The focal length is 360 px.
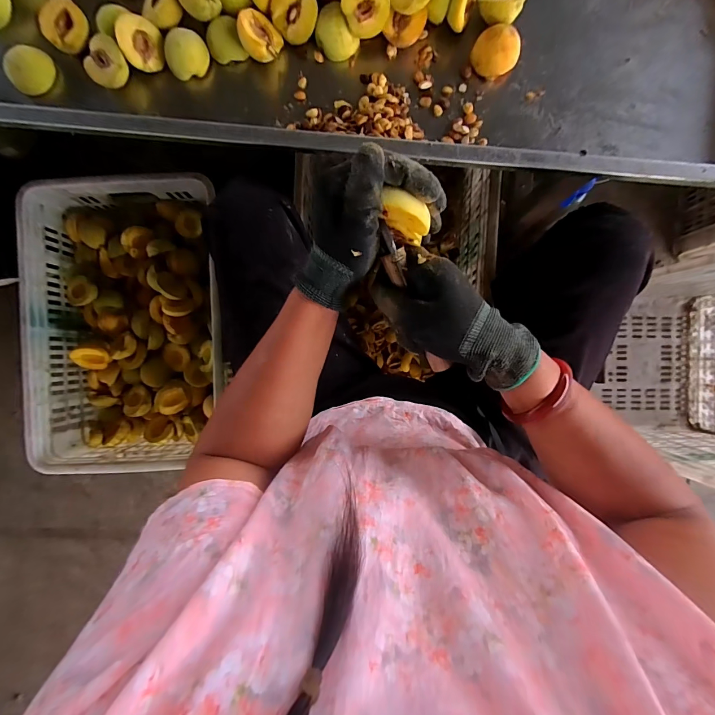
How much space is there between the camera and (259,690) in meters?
0.159

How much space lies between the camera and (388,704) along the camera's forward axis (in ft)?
0.531

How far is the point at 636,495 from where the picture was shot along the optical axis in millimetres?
287

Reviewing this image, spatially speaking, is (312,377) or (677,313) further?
(677,313)

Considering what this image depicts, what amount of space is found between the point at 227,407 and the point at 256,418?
0.030m

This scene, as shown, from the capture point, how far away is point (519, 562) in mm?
236

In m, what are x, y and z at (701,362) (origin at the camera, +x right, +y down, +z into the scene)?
(0.795, 0.012, 0.836)

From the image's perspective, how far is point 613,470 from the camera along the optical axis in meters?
0.289

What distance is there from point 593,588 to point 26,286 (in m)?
0.869

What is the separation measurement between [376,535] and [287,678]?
91mm

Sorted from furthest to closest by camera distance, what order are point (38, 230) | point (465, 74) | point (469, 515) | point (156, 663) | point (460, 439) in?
point (38, 230), point (465, 74), point (460, 439), point (469, 515), point (156, 663)

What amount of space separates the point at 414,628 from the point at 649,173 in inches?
22.01

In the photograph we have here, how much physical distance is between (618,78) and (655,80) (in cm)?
5.1

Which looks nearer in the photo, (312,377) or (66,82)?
(312,377)

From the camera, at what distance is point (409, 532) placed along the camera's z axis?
0.830ft

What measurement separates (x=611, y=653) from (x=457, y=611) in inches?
2.90

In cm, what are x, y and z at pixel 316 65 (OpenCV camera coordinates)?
(-5.6, -40.2, 49.9)

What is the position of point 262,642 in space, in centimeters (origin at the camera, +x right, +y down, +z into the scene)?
(-4.6, 13.9, 17.6)

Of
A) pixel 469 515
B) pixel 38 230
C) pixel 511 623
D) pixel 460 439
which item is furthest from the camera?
pixel 38 230

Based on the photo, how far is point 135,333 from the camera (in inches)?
27.05

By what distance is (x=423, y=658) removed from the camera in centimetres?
18.5

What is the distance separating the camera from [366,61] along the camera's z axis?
0.499m

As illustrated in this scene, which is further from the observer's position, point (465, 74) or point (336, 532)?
point (465, 74)
